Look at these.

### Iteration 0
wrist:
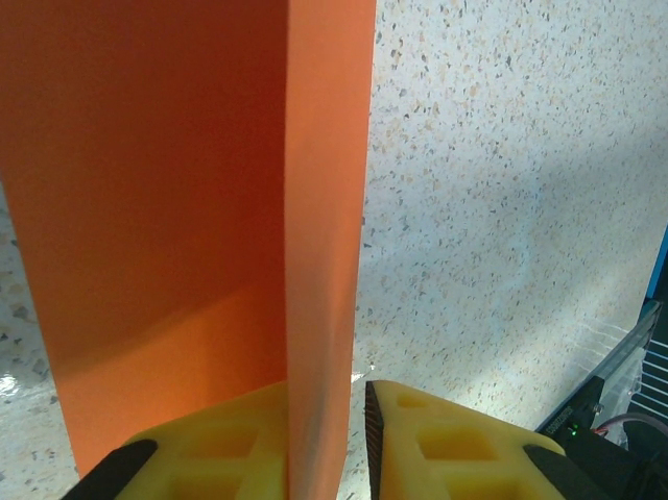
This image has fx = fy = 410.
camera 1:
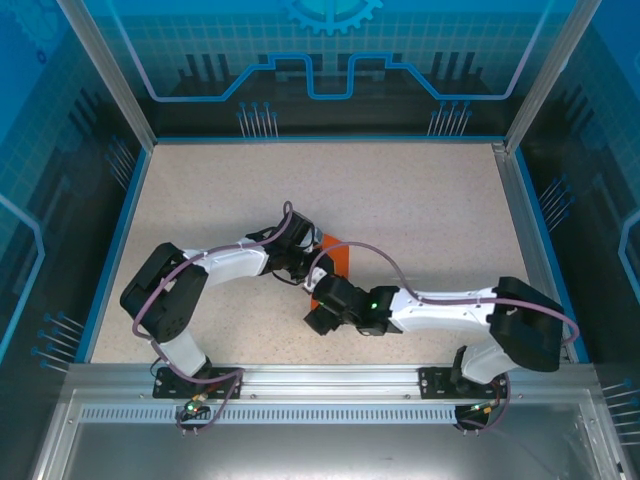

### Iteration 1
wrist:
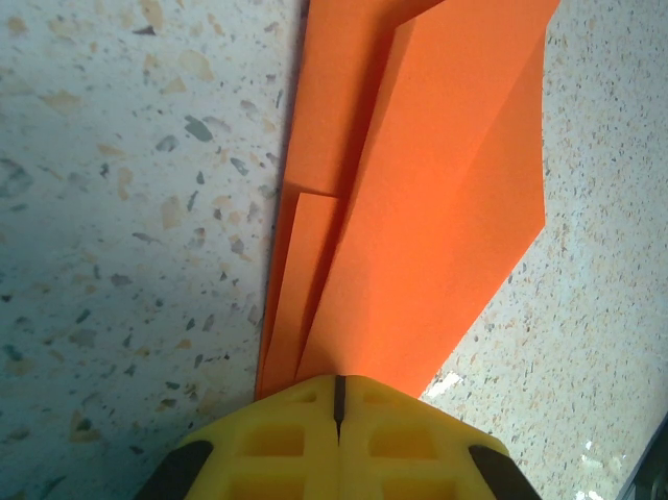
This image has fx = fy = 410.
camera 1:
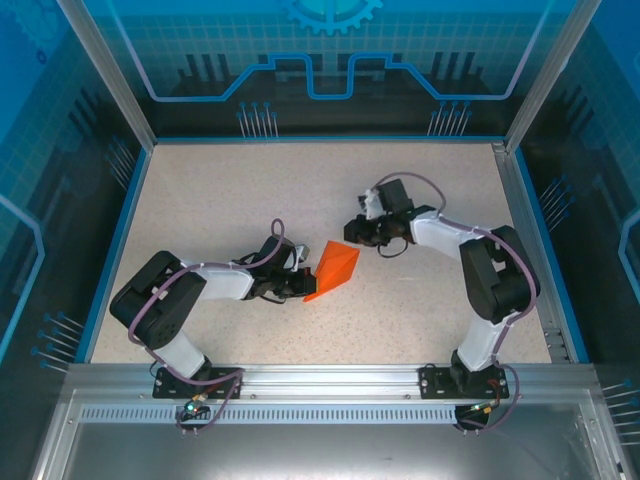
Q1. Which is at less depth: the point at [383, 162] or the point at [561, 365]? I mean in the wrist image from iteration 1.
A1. point at [383, 162]

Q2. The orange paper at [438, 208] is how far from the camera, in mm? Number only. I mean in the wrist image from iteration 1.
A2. 96

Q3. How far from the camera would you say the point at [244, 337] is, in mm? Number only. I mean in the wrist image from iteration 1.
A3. 79

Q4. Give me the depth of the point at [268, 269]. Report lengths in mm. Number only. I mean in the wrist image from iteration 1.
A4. 81

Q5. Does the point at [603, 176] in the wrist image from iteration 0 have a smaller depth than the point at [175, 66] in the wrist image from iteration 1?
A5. Nope.

